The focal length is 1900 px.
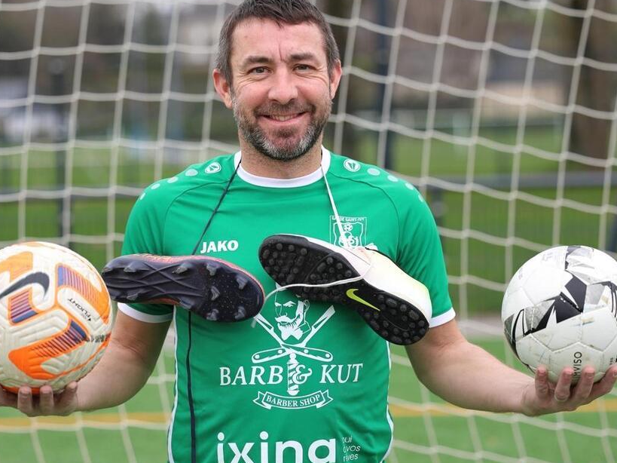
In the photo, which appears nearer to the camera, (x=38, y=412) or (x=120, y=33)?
(x=38, y=412)

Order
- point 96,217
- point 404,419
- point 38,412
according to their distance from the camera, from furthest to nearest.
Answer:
point 96,217 > point 404,419 > point 38,412

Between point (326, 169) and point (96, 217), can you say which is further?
point (96, 217)

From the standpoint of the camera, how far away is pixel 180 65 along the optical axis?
138ft

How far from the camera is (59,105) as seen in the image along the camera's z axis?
2555 centimetres

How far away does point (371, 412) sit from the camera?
5.05m

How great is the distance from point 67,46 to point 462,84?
13.6 meters

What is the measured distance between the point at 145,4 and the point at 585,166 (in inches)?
328

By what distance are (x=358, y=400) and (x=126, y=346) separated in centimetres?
78

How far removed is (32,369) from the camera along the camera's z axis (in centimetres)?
456

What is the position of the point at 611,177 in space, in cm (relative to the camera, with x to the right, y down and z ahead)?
(254, -45, 1595)

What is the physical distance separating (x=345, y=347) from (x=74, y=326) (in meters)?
0.74

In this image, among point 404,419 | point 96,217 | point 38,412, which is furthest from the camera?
point 96,217

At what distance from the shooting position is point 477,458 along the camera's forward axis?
36.8ft

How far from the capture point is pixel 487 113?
6419 centimetres

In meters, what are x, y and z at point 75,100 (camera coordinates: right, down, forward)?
(-1.41, -0.79, 11.56)

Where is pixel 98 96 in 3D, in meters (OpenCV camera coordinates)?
(-1.40, -0.90, 12.67)

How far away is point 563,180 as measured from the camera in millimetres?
16572

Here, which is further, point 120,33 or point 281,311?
point 120,33

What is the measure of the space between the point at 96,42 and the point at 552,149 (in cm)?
1458

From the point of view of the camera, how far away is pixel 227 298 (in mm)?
4726

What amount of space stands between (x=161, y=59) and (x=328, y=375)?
43.3m

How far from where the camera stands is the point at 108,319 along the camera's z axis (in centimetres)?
484
